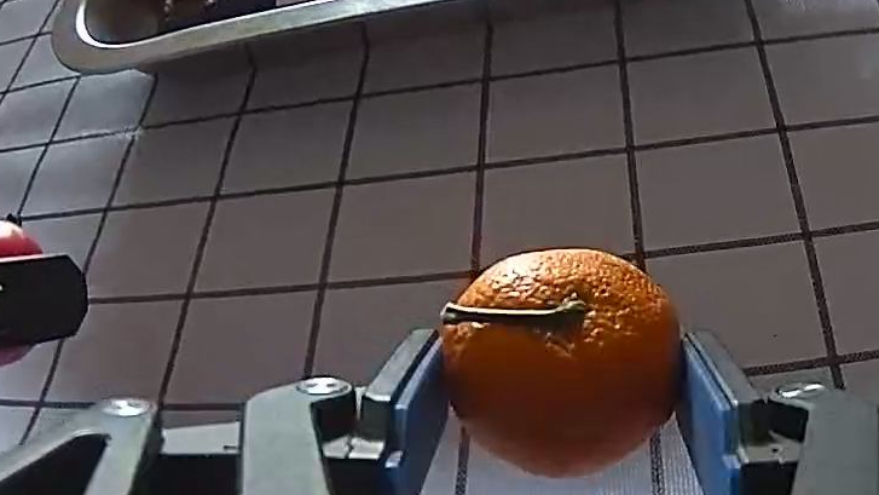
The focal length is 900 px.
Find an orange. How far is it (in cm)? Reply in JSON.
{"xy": [561, 360], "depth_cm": 12.1}
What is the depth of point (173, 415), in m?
0.203
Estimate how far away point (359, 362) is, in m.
0.208
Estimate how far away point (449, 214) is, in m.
0.237
